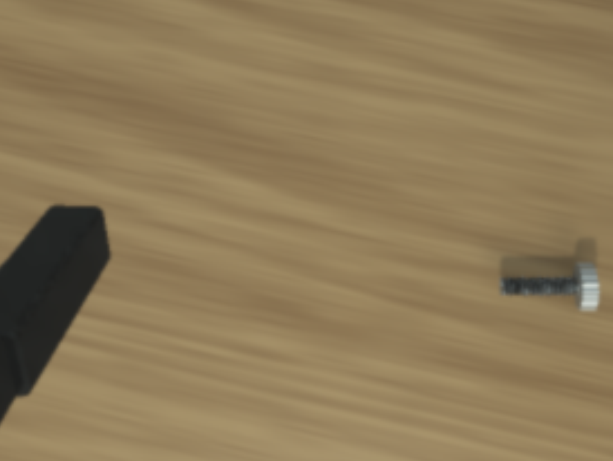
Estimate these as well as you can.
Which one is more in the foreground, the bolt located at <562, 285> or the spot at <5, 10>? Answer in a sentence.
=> Of the bolt located at <562, 285> and the spot at <5, 10>, the one in front from the camera's view is the bolt located at <562, 285>.
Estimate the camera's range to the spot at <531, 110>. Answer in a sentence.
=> The picture puts the spot at <531, 110> at a depth of 23 centimeters.
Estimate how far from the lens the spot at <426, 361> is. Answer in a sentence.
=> The spot at <426, 361> lies at roughly 24 centimeters from the camera.
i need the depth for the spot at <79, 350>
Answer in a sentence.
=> The spot at <79, 350> has a depth from the camera of 25 centimeters.
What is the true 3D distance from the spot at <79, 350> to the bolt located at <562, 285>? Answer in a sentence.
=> The direct distance between the spot at <79, 350> and the bolt located at <562, 285> works out to 15 centimeters.
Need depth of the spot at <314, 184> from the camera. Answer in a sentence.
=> The distance between the lens and the spot at <314, 184> is 24 centimeters.
